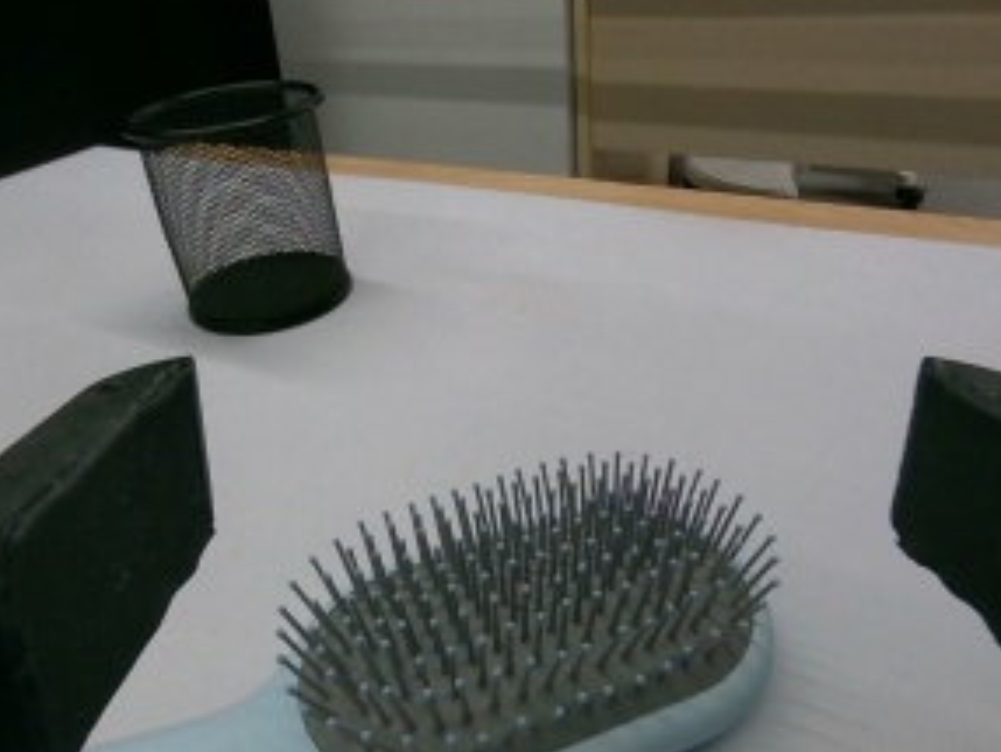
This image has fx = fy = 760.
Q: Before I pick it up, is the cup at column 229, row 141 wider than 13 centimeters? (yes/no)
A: no
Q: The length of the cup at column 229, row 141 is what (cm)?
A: 12.2
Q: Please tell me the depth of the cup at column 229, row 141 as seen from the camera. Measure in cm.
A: 31.7
